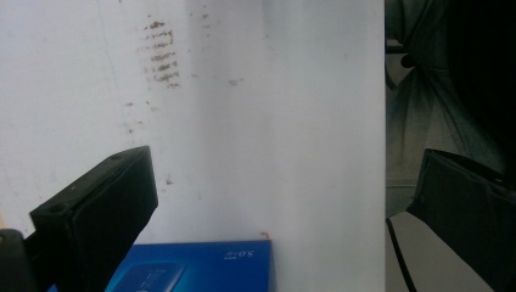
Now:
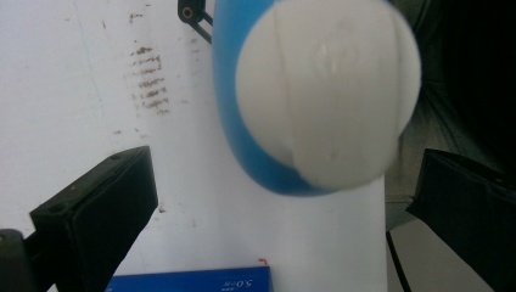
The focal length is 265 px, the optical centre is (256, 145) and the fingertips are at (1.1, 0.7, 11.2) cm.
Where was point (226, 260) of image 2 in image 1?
[229, 232]
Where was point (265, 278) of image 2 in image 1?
[267, 251]
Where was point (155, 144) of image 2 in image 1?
[164, 117]
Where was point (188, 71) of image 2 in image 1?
[198, 46]
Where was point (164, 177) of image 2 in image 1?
[172, 149]
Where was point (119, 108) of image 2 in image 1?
[132, 81]
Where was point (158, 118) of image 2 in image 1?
[169, 91]
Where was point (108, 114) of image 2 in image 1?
[121, 87]
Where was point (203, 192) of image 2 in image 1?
[209, 166]
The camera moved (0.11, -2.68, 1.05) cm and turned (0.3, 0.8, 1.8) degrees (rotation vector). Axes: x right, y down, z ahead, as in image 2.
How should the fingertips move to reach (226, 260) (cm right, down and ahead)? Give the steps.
In image 1: (229, 232)
Lens distortion: small
Without the rotation = (229, 232) rotated by (-0.3, -0.8, -1.8) degrees = (228, 235)
Shift in y = 235 - 260 = -25 px
Pixels from centre = 235 - 145 = 90 px
Depth = (focal length × move down - pixels from centre × move ahead) / shift = (265 × (-2.68) - 90 × 1.05) / (-25) = (-710.2 - 94.5) / (-25) = -804.7 / (-25) = 32.2 cm
Right of the camera = (x - centre x) × depth / focal length = (226 - 256) × 32.2 / 265 = -3.6 cm
Down from the camera = (y - centre y) × depth / focal length = (260 - 145) × 32.2 / 265 = 14.0 cm
From the fingertips = (right, down, depth) - fingertips = (-3.6, 14.0, 32.2) - (1.1, 0.7, 11.2) = (-4.7, 13.3, 21.0) cm
Between the fingers? no
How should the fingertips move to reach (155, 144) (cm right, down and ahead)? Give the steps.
In image 1: (164, 117)
Lens distortion: small
Without the rotation = (164, 117) rotated by (-0.3, -0.8, -1.8) degrees = (159, 121)
Shift in y = 121 - 144 = -23 px
Pixels from centre = 121 - 145 = -24 px
Depth = (focal length × move down - pixels from centre × move ahead) / shift = (265 × (-2.68) - (-24) × 1.05) / (-23) = (-710.2 - (-25.2)) / (-23) = -685 / (-23) = 29.8 cm
Right of the camera ≈ -11.5 cm
Down from the camera ≈ -0.2 cm
From the fingertips = (right, down, depth) - fingertips = (-11.5, -0.2, 29.8) - (1.1, 0.7, 11.2) = (-12.6, -0.9, 18.6) cm
Between the fingers? no
